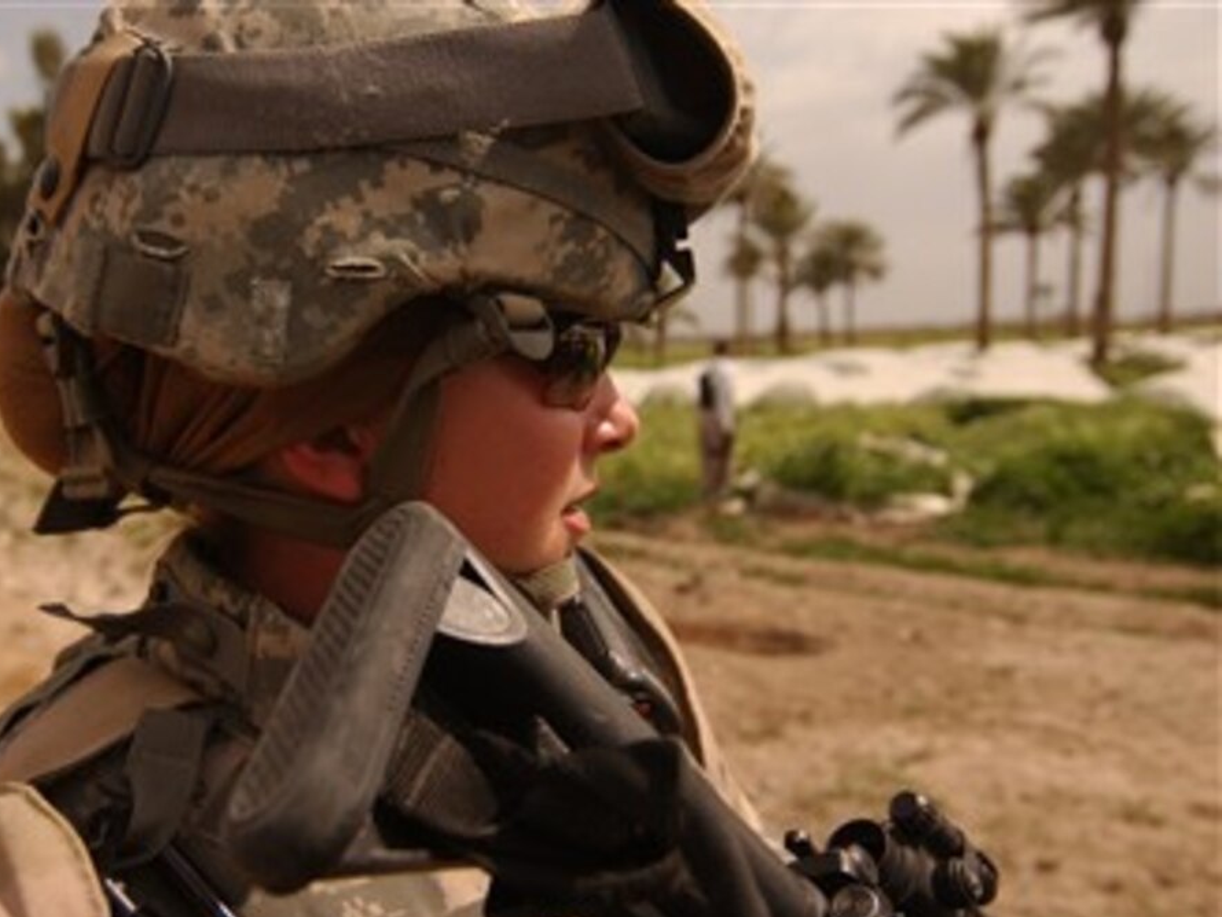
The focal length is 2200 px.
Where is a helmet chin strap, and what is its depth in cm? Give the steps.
Position in the image: (241, 494)
Endpoints: (62, 472), (506, 345)
Apparent size = √((506 − 62)² + (472 − 345)²) = 462 px
Actual size ≈ 19.6 cm
Depth = focal length × actual size / apparent size = 2200 × 19.6 / 462 = 93.3 cm
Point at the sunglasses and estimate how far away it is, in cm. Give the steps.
Position in the image: (573, 359)
Endpoints: (542, 400), (608, 322)
Apparent size = √((608 − 542)² + (400 − 322)²) = 102 px
Actual size ≈ 4.3 cm
Depth = focal length × actual size / apparent size = 2200 × 4.3 / 102 = 92.7 cm
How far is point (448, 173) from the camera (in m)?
0.897
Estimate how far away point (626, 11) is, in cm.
91.7
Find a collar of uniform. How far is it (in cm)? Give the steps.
Position in the image: (241, 611)
Endpoints: (169, 545), (275, 699)
Apparent size = √((275 − 169)² + (699 − 545)²) = 187 px
Actual size ≈ 7.9 cm
Depth = focal length × actual size / apparent size = 2200 × 7.9 / 187 = 92.9 cm
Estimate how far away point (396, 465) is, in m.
0.906
